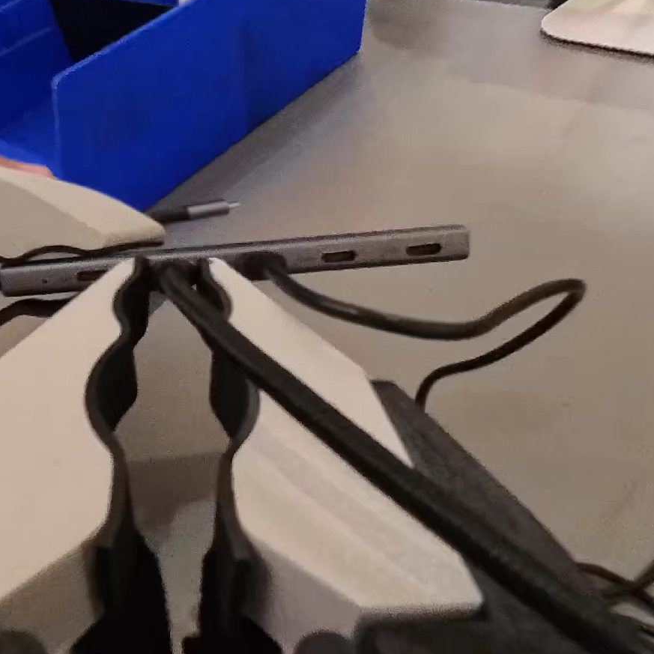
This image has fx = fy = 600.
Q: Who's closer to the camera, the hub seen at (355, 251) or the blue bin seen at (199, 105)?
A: the hub
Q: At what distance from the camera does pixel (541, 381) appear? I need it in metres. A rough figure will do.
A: 0.26 m
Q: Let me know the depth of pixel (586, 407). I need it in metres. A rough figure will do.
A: 0.25 m
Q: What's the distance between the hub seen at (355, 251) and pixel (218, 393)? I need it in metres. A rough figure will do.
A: 0.06 m
